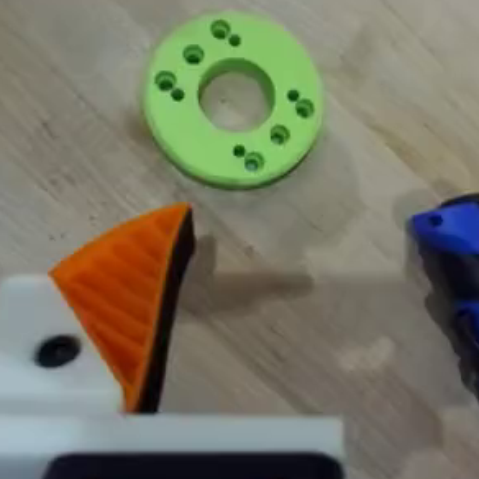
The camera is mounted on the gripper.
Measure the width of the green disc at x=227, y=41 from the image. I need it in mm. 88 mm
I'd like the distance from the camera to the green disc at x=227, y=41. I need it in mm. 301 mm
